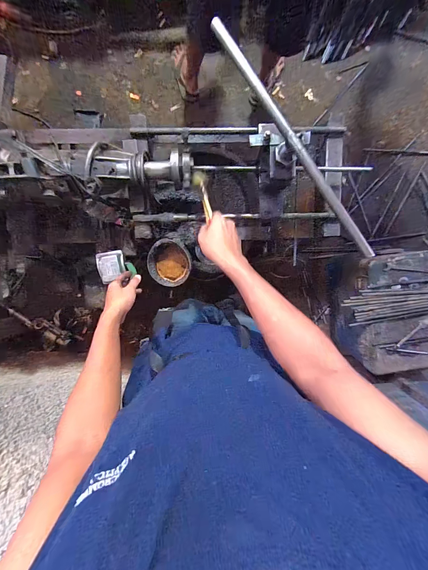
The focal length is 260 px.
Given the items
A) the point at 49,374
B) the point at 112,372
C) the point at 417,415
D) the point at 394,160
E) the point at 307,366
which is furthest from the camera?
the point at 394,160

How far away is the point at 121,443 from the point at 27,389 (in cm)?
103.9

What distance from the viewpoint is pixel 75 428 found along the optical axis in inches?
13.71

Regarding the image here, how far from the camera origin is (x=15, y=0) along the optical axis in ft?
3.629

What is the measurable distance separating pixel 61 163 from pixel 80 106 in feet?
3.125

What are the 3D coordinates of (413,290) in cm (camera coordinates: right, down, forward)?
(79.1, 2.3, 103.3)

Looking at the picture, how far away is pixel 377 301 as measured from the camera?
103.7cm

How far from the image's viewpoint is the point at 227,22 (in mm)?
1175

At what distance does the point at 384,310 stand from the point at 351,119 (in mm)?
966

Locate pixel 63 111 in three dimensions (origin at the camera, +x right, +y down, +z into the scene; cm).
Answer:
(-71.7, -82.7, 122.8)

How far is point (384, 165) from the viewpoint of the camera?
1273 mm

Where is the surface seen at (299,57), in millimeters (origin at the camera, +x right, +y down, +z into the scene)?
(409, -1094, 1246)

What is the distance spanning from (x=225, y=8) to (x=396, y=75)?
94.3 cm

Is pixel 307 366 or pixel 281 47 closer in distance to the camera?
pixel 307 366

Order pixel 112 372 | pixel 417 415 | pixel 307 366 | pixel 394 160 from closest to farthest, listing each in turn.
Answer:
1. pixel 307 366
2. pixel 112 372
3. pixel 417 415
4. pixel 394 160

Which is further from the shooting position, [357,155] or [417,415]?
[357,155]

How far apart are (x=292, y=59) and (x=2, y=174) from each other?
1.375 metres

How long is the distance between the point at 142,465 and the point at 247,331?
0.291 meters

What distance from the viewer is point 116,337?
0.481 m

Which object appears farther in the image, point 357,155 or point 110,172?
point 357,155

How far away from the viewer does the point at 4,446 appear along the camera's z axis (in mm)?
744

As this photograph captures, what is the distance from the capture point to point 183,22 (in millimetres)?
1172

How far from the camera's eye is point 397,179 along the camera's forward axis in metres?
1.291
